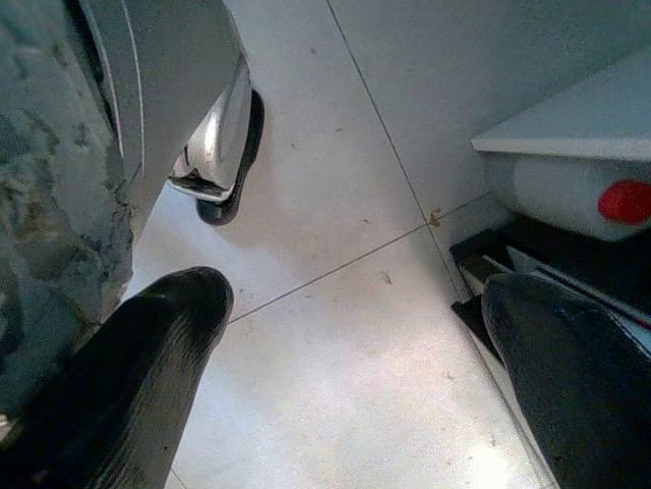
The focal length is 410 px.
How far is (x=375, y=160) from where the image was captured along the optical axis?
607 millimetres

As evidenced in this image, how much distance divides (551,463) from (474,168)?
59.7 centimetres

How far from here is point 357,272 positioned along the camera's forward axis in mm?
635

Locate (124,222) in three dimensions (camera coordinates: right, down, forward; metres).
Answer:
(-0.045, -0.004, 0.091)

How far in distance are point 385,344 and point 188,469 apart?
39.9 centimetres

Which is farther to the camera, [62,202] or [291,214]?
[291,214]

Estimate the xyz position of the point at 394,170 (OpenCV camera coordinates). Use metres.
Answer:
(0.104, -0.104, 0.613)

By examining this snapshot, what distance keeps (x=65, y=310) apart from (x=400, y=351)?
0.648m

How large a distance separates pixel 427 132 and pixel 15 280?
0.598 m

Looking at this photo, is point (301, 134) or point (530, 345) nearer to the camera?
point (530, 345)

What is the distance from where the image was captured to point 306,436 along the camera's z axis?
2.301 ft

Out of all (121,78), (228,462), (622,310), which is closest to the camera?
(121,78)

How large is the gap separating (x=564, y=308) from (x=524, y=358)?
0.62 inches

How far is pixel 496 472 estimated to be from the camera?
75.6cm

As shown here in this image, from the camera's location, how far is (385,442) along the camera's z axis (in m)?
0.717

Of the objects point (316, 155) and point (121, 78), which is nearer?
point (121, 78)

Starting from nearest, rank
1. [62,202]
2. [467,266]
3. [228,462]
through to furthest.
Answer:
1. [62,202]
2. [467,266]
3. [228,462]

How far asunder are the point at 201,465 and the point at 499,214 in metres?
0.644

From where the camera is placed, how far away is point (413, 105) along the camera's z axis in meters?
0.592

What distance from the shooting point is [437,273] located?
64.8 centimetres

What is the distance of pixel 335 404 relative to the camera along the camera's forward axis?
0.688 m

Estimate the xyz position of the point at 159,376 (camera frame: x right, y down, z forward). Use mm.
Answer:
(-26, 22, 65)

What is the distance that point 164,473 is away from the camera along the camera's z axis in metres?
0.072
